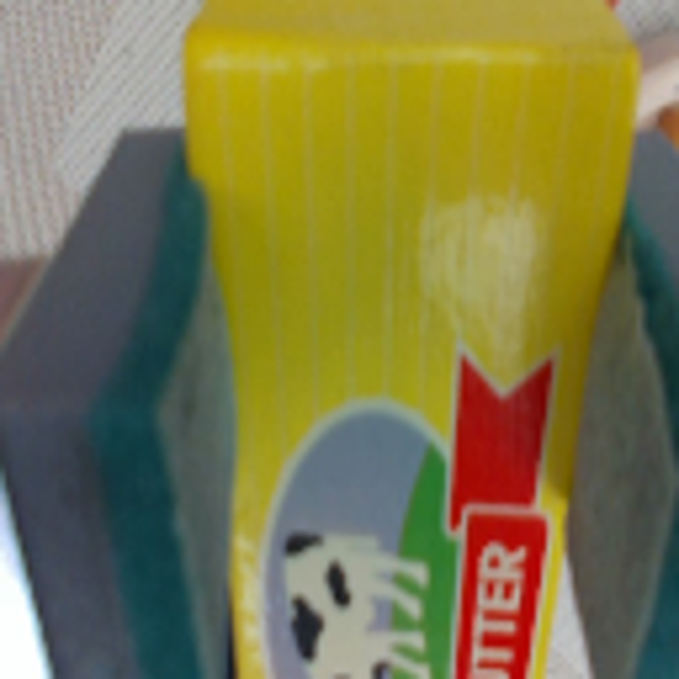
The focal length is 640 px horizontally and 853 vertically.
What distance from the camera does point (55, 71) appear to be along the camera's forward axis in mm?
199

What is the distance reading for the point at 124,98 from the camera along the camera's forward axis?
20.4 centimetres

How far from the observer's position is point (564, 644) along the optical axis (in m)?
0.309

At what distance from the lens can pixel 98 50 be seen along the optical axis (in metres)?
0.198

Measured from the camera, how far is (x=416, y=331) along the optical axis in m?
0.070

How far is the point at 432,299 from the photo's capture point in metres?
0.069

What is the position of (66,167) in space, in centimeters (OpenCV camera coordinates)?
(-8.8, -4.3, 21.1)

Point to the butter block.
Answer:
[400,294]

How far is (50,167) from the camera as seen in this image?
0.692ft

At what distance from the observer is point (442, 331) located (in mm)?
70
